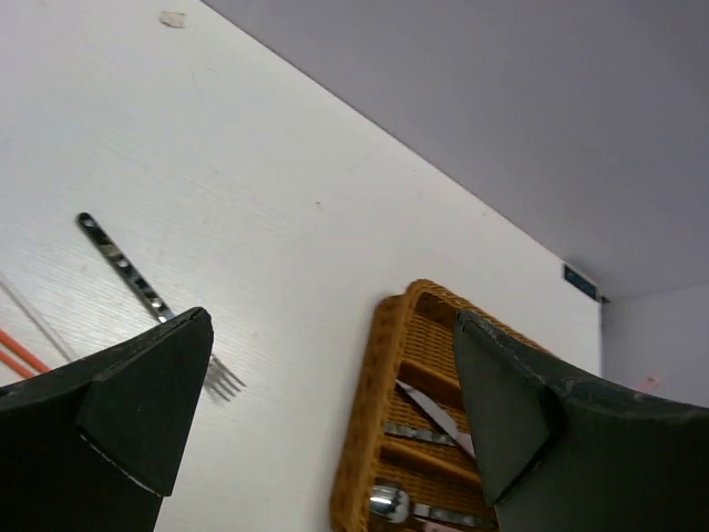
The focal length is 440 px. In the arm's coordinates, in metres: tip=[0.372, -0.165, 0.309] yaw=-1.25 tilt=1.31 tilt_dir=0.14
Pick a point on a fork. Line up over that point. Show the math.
Fork: pixel (223, 382)
Where the gripper would land: (151, 389)
Error right in the picture ≈ 0.063 m
Error up in the picture ≈ 0.011 m
Picture right, in the arm's axes = (cos(yaw), sin(yaw)) = (cos(-1.25), sin(-1.25)) = (0.315, -0.949)
Picture up, in the arm's axes = (-sin(yaw), cos(yaw)) = (0.949, 0.315)
Move = error right × picture right + error up × picture up = 0.063 × (0.315, -0.949) + 0.011 × (0.949, 0.315) = (0.030, -0.056) m
Goal = tip + move = (0.372, -0.165) + (0.030, -0.056) = (0.402, -0.221) m
Length of the move = √(0.030² + (-0.056)²) = 0.064 m
Already lined up (within 0.02 m)? 0.064 ≥ 0.02, so no
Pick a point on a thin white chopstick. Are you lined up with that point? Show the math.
Thin white chopstick: pixel (20, 299)
Where the gripper would land: (151, 389)
Error right in the picture ≈ -0.109 m
Error up in the picture ≈ 0.064 m
Picture right, in the arm's axes = (cos(yaw), sin(yaw)) = (cos(-1.25), sin(-1.25)) = (0.315, -0.949)
Picture up, in the arm's axes = (-sin(yaw), cos(yaw)) = (0.949, 0.315)
Move = error right × picture right + error up × picture up = -0.109 × (0.315, -0.949) + 0.064 × (0.949, 0.315) = (0.026, 0.124) m
Goal = tip + move = (0.372, -0.165) + (0.026, 0.124) = (0.398, -0.041) m
Length of the move = √(0.026² + 0.124²) = 0.127 m
Lined up (within 0.02 m)? 0.127 ≥ 0.02, so no
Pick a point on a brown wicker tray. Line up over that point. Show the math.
Brown wicker tray: pixel (432, 481)
Where the gripper would land: (151, 389)
Error right in the picture ≈ 0.313 m
Error up in the picture ≈ -0.084 m
Picture right, in the arm's axes = (cos(yaw), sin(yaw)) = (cos(-1.25), sin(-1.25)) = (0.315, -0.949)
Picture up, in the arm's axes = (-sin(yaw), cos(yaw)) = (0.949, 0.315)
Move = error right × picture right + error up × picture up = 0.313 × (0.315, -0.949) + (-0.084) × (0.949, 0.315) = (0.019, -0.323) m
Goal = tip + move = (0.372, -0.165) + (0.019, -0.323) = (0.391, -0.488) m
Length of the move = √(0.019² + (-0.323)²) = 0.324 m
Already lined up (within 0.02 m)? 0.324 ≥ 0.02, so no
